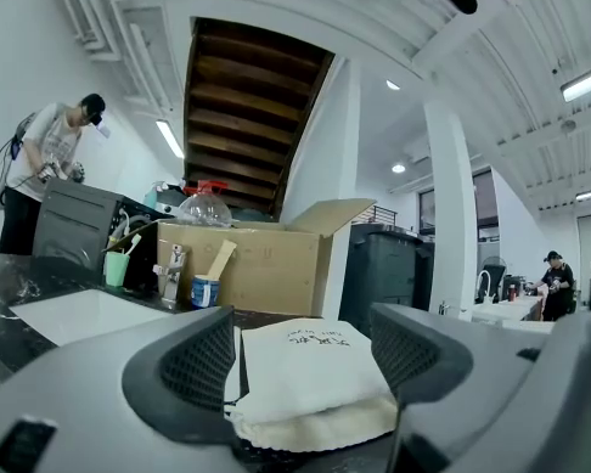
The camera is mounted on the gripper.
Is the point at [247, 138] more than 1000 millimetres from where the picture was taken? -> Yes
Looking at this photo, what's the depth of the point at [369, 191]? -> Roughly 6592 millimetres.
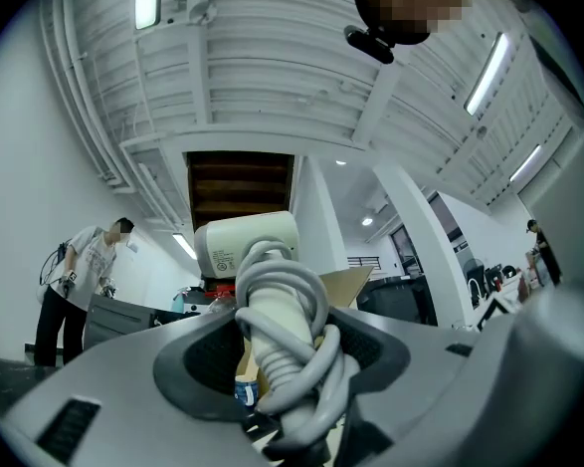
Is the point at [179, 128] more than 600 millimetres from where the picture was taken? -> Yes
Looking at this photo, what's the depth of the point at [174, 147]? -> Roughly 1211 millimetres.
